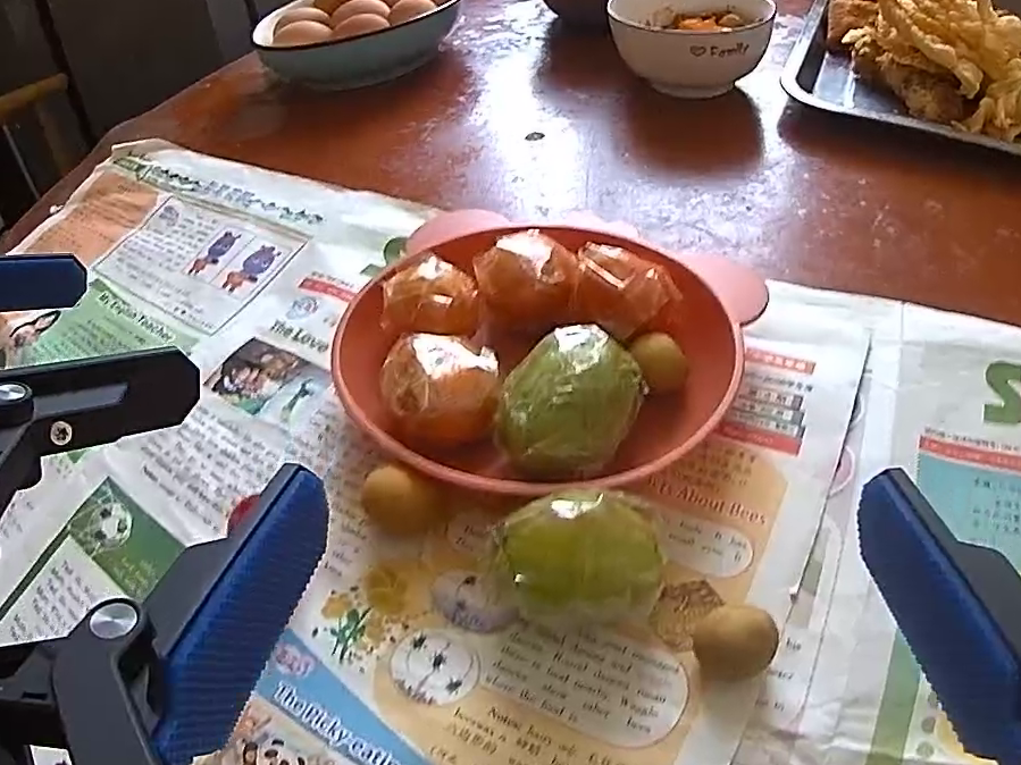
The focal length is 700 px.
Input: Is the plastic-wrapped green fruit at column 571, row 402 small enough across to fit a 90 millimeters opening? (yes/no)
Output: yes
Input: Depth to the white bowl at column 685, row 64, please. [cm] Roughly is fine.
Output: 43 centimeters
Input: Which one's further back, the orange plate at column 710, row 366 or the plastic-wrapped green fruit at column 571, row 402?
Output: the orange plate
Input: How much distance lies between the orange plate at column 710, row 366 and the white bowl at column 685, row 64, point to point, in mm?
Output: 242 millimeters
